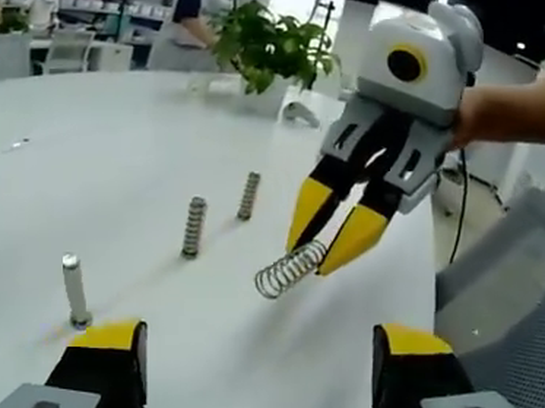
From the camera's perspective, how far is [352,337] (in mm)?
228

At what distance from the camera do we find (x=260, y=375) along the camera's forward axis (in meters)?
0.180

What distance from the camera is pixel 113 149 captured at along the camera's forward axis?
1.357 feet

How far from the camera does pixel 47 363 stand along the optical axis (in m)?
0.132

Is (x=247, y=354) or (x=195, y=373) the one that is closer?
(x=195, y=373)

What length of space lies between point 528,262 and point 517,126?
0.464 feet

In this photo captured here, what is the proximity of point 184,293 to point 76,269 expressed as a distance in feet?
0.313

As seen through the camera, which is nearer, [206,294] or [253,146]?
[206,294]

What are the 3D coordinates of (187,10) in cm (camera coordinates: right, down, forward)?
(-40.4, -90.9, 122.2)

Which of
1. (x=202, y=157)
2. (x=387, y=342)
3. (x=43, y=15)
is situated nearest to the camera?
(x=387, y=342)

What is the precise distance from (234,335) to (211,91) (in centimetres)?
96.9

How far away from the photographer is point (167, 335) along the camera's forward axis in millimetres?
188

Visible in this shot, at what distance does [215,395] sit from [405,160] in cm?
19.0

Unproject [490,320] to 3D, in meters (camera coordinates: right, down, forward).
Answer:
(0.217, 0.122, 0.238)

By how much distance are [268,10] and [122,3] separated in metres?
3.381

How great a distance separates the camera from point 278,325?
224mm

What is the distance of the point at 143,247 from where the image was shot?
0.849 feet

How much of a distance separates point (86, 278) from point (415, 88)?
0.902ft

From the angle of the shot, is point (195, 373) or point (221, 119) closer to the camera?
point (195, 373)

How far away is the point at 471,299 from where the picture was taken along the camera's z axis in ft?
0.966

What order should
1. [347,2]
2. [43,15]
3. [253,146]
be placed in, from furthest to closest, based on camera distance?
[347,2]
[43,15]
[253,146]

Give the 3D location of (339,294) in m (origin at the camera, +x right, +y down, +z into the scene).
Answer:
(0.061, 0.084, 0.271)

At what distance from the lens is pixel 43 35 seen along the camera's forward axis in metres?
2.412
